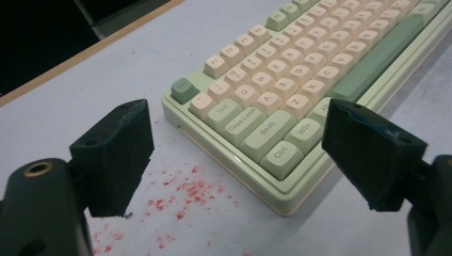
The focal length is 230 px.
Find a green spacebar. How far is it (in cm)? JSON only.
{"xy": [352, 86], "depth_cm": 16.2}
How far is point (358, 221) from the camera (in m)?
0.132
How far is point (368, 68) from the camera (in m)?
0.170
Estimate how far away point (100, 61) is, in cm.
35.2
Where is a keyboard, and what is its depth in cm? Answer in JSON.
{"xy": [335, 49], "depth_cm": 19.1}
